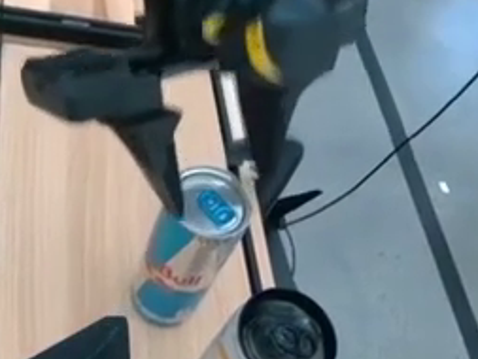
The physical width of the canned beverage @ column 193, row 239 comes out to 49 millimetres.
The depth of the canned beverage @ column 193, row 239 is 366 millimetres.
